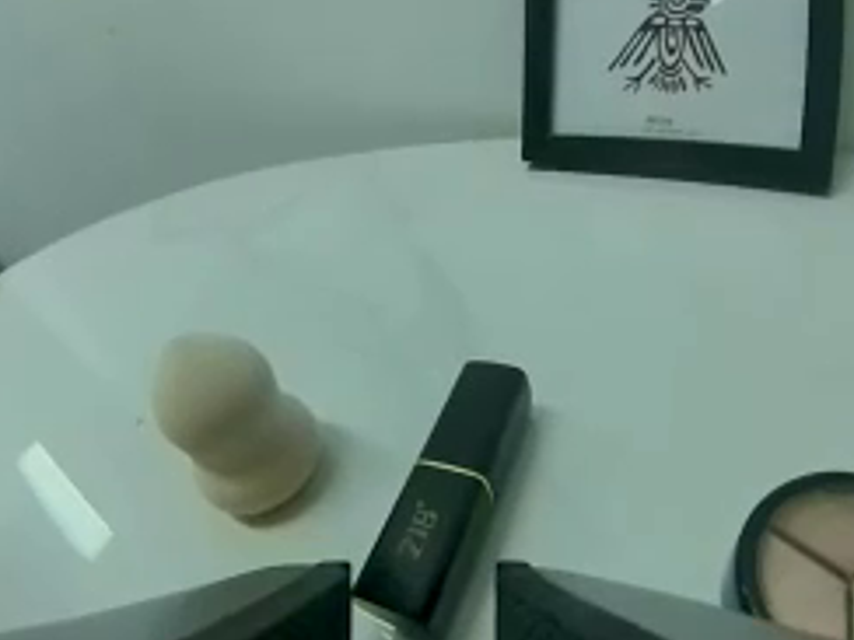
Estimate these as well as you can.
The range from the camera to the black lipstick tube is 0.122 m.
The real width of the beige sponge is roughly 0.032 m.
